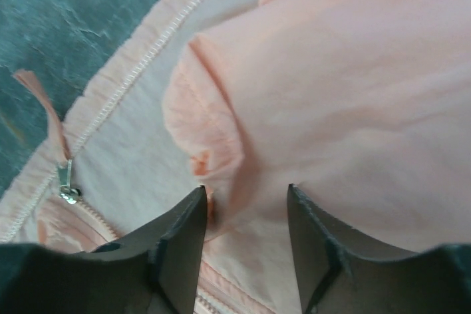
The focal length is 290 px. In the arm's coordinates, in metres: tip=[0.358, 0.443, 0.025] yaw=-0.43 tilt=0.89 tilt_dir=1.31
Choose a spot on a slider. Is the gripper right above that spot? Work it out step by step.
Slider: at (68, 187)
Where the gripper would land: (250, 191)
Offset right in the image ≈ -0.123 m
Offset up in the image ≈ -0.001 m
Image right, in the arm's axes = (cos(yaw), sin(yaw)) = (cos(-0.43), sin(-0.43)) = (0.909, -0.417)
Image up, in the arm's axes = (-sin(yaw), cos(yaw)) = (0.417, 0.909)
Move = offset right × image right + offset up × image up = -0.123 × (0.909, -0.417) + (-0.001) × (0.417, 0.909) = (-0.112, 0.050) m
Goal = tip + move = (0.358, 0.443) + (-0.112, 0.050) = (0.246, 0.493) m
Length of the move = √((-0.112)² + 0.050²) = 0.123 m
Lined up (within 0.02 m)? 0.123 ≥ 0.02, so no
